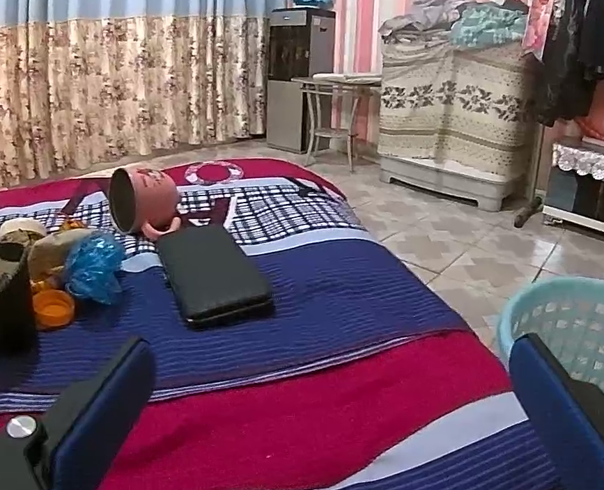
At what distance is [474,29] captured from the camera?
169.4cm

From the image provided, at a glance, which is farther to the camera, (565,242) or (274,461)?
(565,242)

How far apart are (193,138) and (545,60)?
2.29 meters

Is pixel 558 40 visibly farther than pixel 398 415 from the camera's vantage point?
Yes

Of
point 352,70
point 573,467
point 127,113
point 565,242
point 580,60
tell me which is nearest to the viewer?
point 573,467

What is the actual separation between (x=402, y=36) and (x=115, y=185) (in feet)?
6.39

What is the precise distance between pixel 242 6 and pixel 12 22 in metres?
1.63

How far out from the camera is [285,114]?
294.9cm

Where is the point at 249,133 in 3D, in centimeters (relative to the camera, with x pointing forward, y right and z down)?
(317.8, -40.9, -84.4)

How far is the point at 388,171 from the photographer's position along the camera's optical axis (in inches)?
91.99

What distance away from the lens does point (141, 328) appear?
0.33 m

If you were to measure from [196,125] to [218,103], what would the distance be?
9.00 inches

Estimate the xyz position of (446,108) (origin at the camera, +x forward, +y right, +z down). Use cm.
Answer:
(195.5, 70.7, -66.9)

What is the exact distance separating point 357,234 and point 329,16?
107.84 inches

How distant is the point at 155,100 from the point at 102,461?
9.428 feet

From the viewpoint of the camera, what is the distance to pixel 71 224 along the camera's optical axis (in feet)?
1.42

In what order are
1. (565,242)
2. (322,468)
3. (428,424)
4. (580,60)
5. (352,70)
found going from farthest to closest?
(352,70), (565,242), (580,60), (428,424), (322,468)

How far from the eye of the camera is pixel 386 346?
0.32m

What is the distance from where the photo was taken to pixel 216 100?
2902mm

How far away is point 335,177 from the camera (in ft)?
8.03

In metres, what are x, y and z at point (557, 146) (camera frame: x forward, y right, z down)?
(1.711, 1.189, -0.444)

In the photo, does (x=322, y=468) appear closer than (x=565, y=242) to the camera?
Yes

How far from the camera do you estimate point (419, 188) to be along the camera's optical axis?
2284mm
